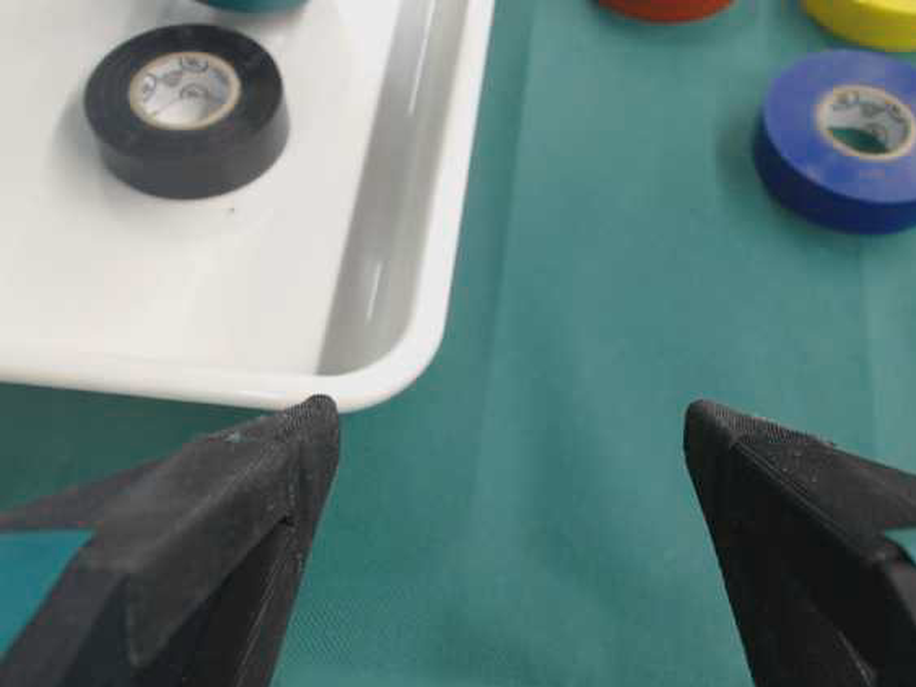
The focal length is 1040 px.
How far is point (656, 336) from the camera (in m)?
0.342
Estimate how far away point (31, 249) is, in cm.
34.3
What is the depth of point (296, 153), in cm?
37.0
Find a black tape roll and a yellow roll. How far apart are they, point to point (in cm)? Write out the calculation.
Black tape roll: at (186, 105), depth: about 37.5 cm
Yellow roll: at (881, 31), depth: about 41.2 cm
Difference across the image: about 26.9 cm
Depth difference = 41.2 - 37.5 = 3.7 cm
Distance = sqrt(difference across the image^2 + depth difference^2) = sqrt(26.9^2 + 3.7^2) = 27.2 cm
